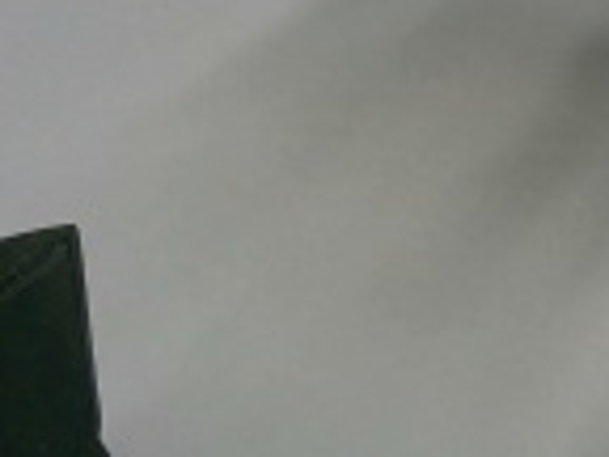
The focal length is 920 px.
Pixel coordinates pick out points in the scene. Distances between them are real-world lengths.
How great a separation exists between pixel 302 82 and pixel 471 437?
130 millimetres

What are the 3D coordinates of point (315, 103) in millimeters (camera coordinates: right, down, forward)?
(4, -37, 275)

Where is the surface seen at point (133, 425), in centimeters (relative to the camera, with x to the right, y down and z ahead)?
(-3.4, 4.1, 19.9)

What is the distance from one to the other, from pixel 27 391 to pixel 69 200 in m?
0.168

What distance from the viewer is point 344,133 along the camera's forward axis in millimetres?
266

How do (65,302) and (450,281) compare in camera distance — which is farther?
(450,281)

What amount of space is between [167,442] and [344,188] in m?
0.086

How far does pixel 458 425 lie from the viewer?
196 mm

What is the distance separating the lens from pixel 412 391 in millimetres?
203

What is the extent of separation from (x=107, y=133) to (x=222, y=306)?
7.1cm

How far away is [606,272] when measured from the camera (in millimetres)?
226

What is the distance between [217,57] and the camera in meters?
0.289

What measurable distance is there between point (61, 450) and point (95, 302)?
0.138 metres

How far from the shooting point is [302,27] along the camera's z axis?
0.302 m

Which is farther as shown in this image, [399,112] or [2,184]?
[399,112]

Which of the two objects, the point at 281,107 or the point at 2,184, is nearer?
the point at 2,184

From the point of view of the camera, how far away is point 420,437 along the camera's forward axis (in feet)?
0.637

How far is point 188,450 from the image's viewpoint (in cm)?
19.4

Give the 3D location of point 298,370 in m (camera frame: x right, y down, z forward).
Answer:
(-0.001, 0.032, 0.208)

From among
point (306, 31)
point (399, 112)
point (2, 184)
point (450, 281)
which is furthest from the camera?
point (306, 31)

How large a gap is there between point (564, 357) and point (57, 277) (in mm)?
149

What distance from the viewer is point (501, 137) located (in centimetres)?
26.4

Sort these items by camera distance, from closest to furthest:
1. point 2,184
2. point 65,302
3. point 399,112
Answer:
point 65,302 < point 2,184 < point 399,112
